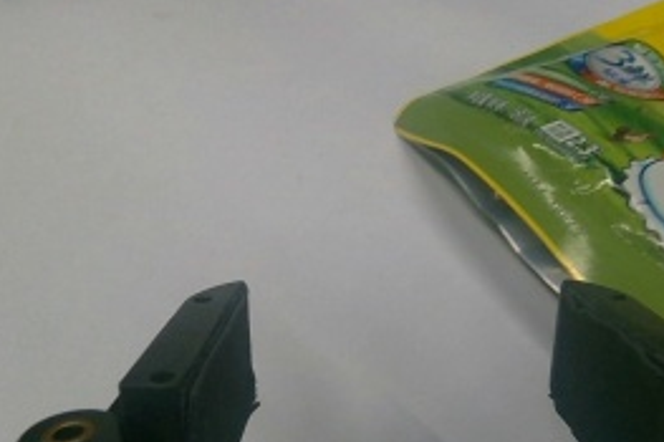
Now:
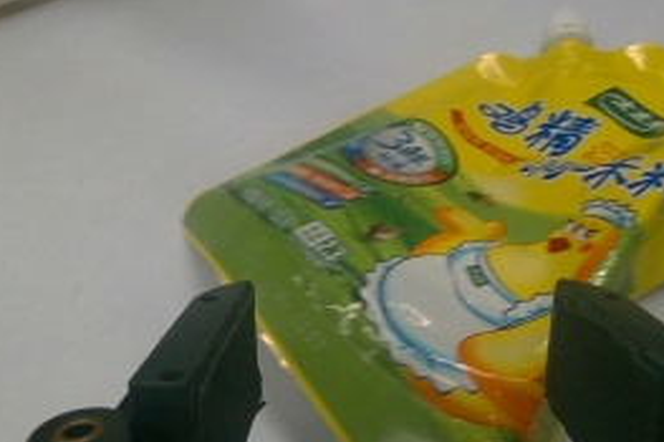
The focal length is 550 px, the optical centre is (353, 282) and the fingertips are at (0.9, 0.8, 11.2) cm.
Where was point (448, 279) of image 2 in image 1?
out of view
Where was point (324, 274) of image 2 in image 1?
[581, 166]
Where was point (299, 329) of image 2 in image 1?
[558, 213]
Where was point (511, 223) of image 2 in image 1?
out of view
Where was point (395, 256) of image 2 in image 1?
[648, 156]
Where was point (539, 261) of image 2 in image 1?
out of view
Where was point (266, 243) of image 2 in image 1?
[511, 137]
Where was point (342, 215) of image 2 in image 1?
[584, 118]
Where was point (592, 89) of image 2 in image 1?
out of view
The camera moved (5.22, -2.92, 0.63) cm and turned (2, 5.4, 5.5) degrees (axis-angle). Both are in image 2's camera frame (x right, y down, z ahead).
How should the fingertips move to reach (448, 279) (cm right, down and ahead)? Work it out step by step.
Same point in image 1: out of view, so can't triangulate
Depth by eye ≈ 14.8 cm
Right of the camera = (x - centre x) × depth / focal length = (448 - 353) × 14.8 / 550 = 2.6 cm
Down from the camera = (y - centre y) × depth / focal length = (279 - 282) × 14.8 / 550 = -0.1 cm
From the fingertips = (right, down, depth) - fingertips = (2.6, -0.1, 14.8) - (0.9, 0.8, 11.2) = (1.7, -0.9, 3.6) cm
Would the fingertips close on that exact spot? no
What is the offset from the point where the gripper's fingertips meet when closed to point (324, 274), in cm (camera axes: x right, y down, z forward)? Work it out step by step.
Same point in image 1: (581, 166)
Lens distortion: small
Without the rotation = (581, 166) rotated by (-2, -5.4, -5.5) degrees = (510, 171)
Shift in x = 510 - 324 = 186 px
Pixels from centre = 510 - 353 = 157 px
Depth = (focal length × move right - pixels from centre × move ahead) / shift = (550 × 5.22 - 157 × 0.63) / 186 = (2871 - 98.91) / 186 = 2772.09 / 186 = 14.9 cm
Right of the camera = (x - centre x) × depth / focal length = (324 - 353) × 14.9 / 550 = -0.8 cm
Down from the camera = (y - centre y) × depth / focal length = (274 - 282) × 14.9 / 550 = -0.2 cm
From the fingertips = (right, down, depth) - fingertips = (-0.8, -0.2, 14.9) - (0.9, 0.8, 11.2) = (-1.7, -1.0, 3.7) cm
Would the fingertips close on that exact spot? no
